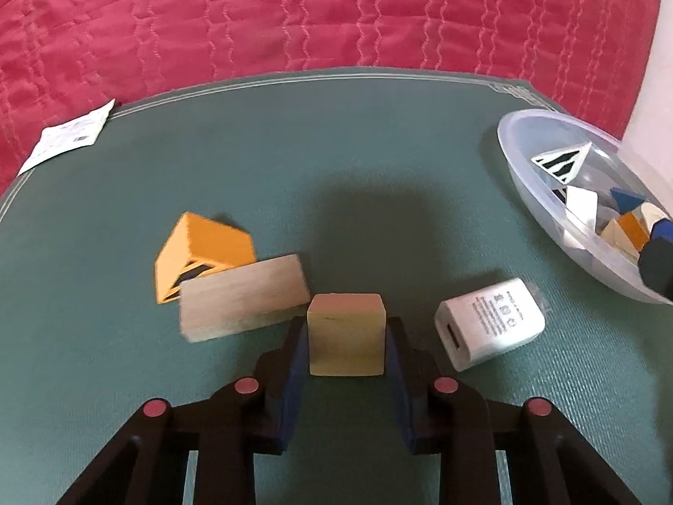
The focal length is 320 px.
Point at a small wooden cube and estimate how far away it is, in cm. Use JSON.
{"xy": [346, 334], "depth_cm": 11.5}
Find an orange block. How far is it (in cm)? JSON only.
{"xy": [202, 255], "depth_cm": 13.1}
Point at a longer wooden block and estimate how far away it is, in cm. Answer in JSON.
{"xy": [244, 297], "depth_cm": 12.9}
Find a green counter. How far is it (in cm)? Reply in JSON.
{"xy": [373, 171], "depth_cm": 21.6}
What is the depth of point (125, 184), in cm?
20.4
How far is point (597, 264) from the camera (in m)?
0.140
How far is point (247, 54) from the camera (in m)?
0.339
